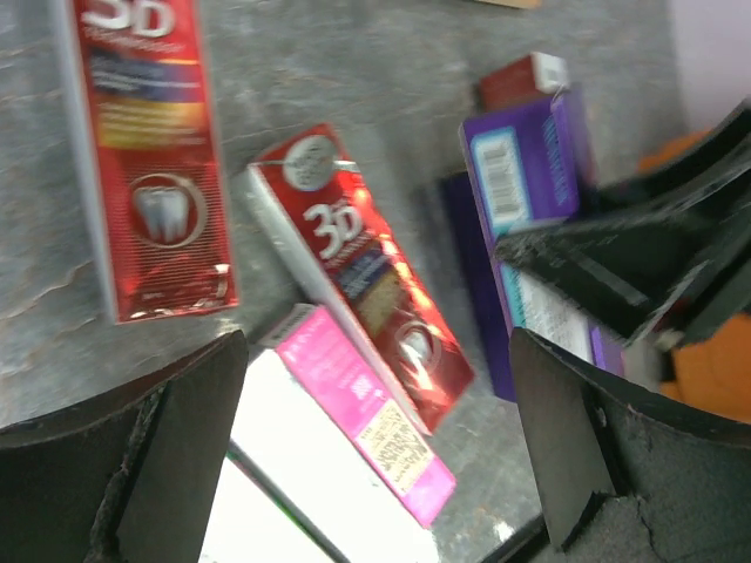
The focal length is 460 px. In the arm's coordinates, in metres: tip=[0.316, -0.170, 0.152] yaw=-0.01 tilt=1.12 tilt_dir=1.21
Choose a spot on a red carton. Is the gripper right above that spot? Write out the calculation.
Red carton: at (132, 55)
Going straight down, the gripper lands at: (238, 340)
Gap right in the picture: about -0.068 m
Gap up in the picture: about 0.127 m
Picture right, in the arm's axes = (cos(yaw), sin(yaw)) = (cos(-0.01), sin(-0.01)) = (1.000, -0.010)
Picture up, in the arm's axes = (-sin(yaw), cos(yaw)) = (0.010, 1.000)
Move = gap right * picture right + gap up * picture up = -0.068 * (1.000, -0.010) + 0.127 * (0.010, 1.000) = (-0.067, 0.128) m
Target = tip + move = (0.316, -0.170) + (-0.067, 0.128) = (0.249, -0.042) m
Length of the move = sqrt((-0.067)^2 + 0.128^2) = 0.144 m
Lined up (within 0.02 m)? 0.144 >= 0.02, so no
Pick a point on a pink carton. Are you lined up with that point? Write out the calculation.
Pink carton: at (309, 340)
Going straight down, the gripper lands at: (238, 340)
Gap right in the picture: about 0.029 m
Gap up in the picture: about 0.000 m
Picture right, in the arm's axes = (cos(yaw), sin(yaw)) = (cos(-0.01), sin(-0.01)) = (1.000, -0.010)
Picture up, in the arm's axes = (-sin(yaw), cos(yaw)) = (0.010, 1.000)
Move = gap right * picture right + gap up * picture up = 0.029 * (1.000, -0.010) + 0.000 * (0.010, 1.000) = (0.029, 0.000) m
Target = tip + move = (0.316, -0.170) + (0.029, 0.000) = (0.345, -0.170) m
Length of the move = sqrt(0.029^2 + 0.000^2) = 0.029 m
Lined up (within 0.02 m)? 0.029 >= 0.02, so no
